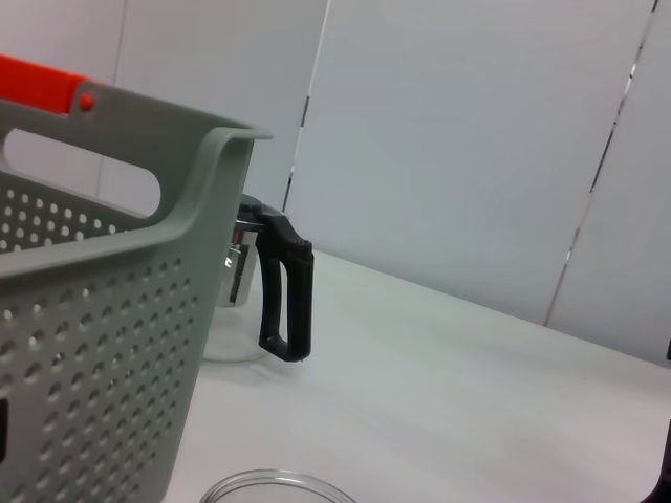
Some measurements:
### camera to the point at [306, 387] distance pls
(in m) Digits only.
0.490

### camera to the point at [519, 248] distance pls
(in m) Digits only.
0.823

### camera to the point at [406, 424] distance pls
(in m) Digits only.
0.472

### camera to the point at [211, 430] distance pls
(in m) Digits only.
0.402

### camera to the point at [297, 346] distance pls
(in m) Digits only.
0.478

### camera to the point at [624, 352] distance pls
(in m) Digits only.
0.807

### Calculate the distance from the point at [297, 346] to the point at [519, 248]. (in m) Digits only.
0.444

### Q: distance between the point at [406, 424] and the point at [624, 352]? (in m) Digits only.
0.458

